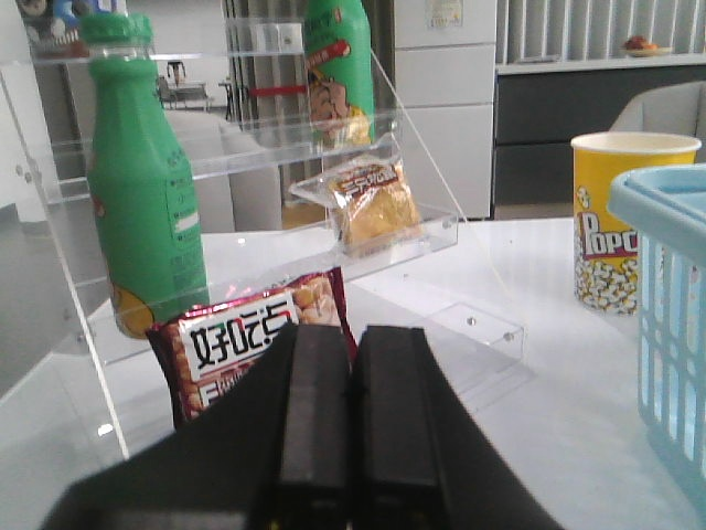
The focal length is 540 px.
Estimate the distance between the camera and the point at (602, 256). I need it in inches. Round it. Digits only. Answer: 22
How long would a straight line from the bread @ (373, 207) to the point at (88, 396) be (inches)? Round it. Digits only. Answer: 12
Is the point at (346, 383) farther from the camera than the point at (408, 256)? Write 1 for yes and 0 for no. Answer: 0
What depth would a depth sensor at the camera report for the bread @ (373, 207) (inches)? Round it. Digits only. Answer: 19
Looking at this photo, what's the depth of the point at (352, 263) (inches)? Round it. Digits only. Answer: 18
